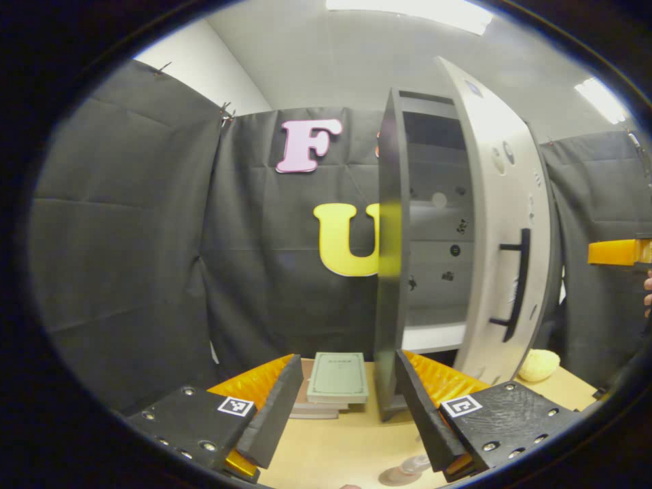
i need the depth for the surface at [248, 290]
The camera is 84.9 centimetres from the surface at [248, 290].
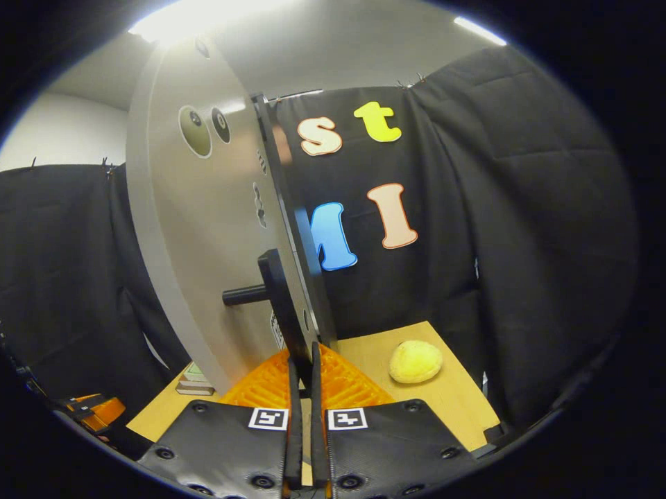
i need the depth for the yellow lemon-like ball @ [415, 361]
The camera is 54.0 centimetres from the yellow lemon-like ball @ [415, 361].
